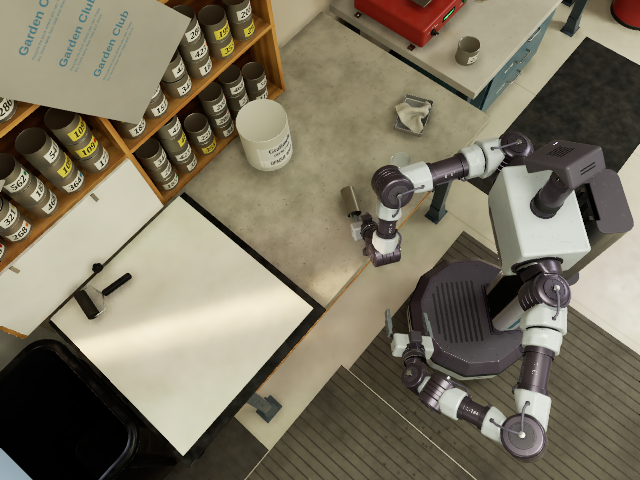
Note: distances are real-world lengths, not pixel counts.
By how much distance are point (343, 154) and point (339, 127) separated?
0.121 meters

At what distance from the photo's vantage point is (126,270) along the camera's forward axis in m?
1.848

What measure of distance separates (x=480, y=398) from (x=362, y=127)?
1.344 m

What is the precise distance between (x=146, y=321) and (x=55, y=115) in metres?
0.712

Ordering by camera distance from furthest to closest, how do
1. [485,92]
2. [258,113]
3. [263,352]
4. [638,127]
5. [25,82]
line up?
[638,127] → [485,92] → [258,113] → [263,352] → [25,82]

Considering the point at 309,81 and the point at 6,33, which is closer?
the point at 6,33

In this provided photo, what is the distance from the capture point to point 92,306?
1.769 m

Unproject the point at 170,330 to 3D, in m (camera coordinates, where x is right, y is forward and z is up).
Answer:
(-0.493, 1.759, -0.299)

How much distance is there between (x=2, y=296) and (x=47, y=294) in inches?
6.53

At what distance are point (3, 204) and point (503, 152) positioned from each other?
1.349 metres

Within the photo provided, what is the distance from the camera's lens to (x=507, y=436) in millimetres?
1205

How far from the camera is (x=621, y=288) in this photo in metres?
2.597

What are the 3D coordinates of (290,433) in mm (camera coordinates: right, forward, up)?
(-134, 2414, -876)

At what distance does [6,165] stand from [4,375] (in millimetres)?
768

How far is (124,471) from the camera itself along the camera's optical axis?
5.662 feet

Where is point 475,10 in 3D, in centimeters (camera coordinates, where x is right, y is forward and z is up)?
(65.1, 223.3, 96.1)

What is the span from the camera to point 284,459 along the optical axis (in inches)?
93.44

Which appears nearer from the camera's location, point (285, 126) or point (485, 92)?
point (285, 126)

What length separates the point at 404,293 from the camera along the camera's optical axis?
264.1 cm

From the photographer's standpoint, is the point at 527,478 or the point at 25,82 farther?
the point at 527,478

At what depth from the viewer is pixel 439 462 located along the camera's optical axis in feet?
7.677

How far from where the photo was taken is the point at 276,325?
1.748m

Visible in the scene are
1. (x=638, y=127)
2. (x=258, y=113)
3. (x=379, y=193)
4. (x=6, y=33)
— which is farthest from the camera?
(x=638, y=127)
